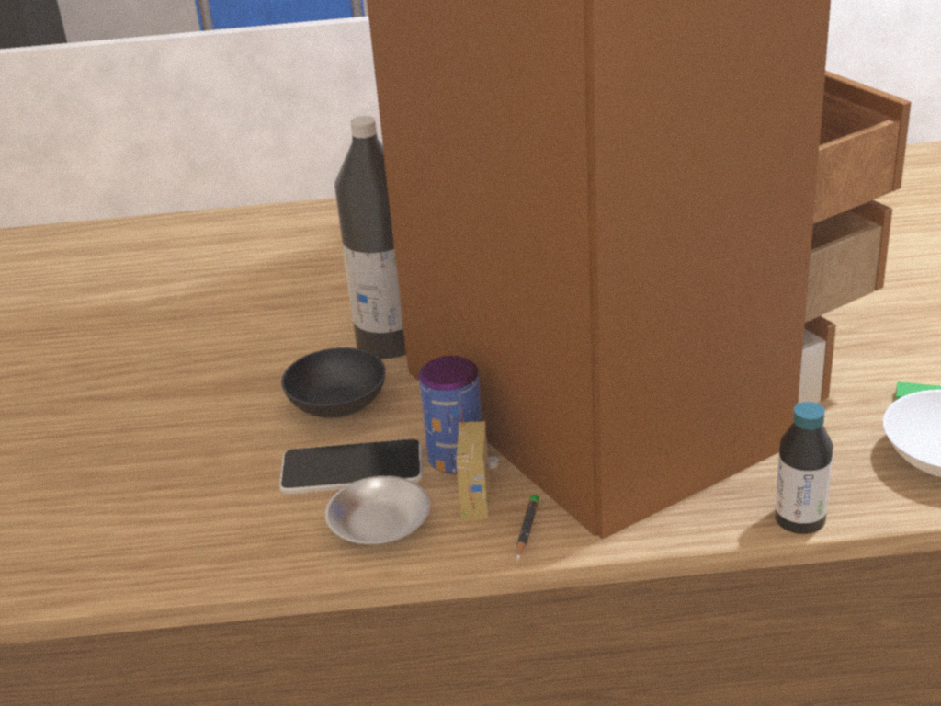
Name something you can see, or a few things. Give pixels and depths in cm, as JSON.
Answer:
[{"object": "bottle", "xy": [804, 472], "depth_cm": 130.5}, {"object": "pencil", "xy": [527, 524], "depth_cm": 137.6}]

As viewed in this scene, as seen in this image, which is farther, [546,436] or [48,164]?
[48,164]

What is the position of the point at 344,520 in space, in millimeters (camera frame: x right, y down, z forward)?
(-136, 181, 1407)

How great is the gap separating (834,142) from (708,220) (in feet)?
0.643

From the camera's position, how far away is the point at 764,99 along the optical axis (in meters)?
1.210

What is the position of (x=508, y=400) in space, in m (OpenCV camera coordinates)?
(0.042, 0.052, 1.433)

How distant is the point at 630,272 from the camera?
1.214 metres

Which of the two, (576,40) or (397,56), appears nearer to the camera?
(576,40)

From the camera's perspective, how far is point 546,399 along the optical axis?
1356mm

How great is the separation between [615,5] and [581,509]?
543mm

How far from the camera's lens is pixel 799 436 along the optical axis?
1297 mm

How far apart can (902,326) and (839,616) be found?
2.988 ft

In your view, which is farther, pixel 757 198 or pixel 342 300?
pixel 342 300

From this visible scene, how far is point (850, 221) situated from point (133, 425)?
0.883m

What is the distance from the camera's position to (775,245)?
130.8 cm

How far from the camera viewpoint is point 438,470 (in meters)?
1.473

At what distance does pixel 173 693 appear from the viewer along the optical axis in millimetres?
2355

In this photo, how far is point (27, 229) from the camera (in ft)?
6.836
